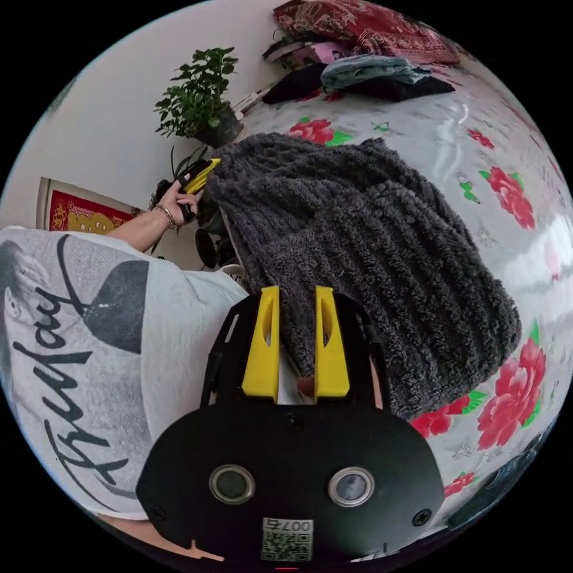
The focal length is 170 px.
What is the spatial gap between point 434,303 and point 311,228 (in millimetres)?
185

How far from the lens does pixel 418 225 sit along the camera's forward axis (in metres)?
0.145

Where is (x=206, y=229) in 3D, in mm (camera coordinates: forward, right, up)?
(1060, -583, 446)

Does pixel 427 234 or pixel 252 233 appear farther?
pixel 252 233

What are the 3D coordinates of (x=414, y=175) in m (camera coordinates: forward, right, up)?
(0.162, 0.180, 0.167)

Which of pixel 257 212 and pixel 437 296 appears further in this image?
pixel 257 212

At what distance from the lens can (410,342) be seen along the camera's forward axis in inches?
5.92

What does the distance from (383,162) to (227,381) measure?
30.6 centimetres

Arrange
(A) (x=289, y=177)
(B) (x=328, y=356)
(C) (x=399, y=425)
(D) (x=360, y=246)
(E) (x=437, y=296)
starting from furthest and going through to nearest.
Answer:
(A) (x=289, y=177)
(D) (x=360, y=246)
(E) (x=437, y=296)
(B) (x=328, y=356)
(C) (x=399, y=425)

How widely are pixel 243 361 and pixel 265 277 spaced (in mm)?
176

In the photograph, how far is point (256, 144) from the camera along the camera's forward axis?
14.11 inches

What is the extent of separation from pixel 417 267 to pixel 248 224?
28.9 cm

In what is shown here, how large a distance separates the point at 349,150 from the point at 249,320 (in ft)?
0.984

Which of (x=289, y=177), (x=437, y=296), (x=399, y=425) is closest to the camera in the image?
(x=399, y=425)

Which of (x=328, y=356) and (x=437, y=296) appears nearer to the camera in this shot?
(x=328, y=356)

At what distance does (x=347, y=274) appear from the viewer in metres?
0.197

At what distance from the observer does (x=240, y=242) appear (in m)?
0.306

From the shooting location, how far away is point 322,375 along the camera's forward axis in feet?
0.209

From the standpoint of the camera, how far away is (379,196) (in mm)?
169

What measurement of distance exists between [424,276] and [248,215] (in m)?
0.318

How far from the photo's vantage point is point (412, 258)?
15.2 centimetres

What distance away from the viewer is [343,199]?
0.677ft

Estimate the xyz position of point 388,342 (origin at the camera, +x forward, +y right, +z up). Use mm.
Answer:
(164, 112, -56)
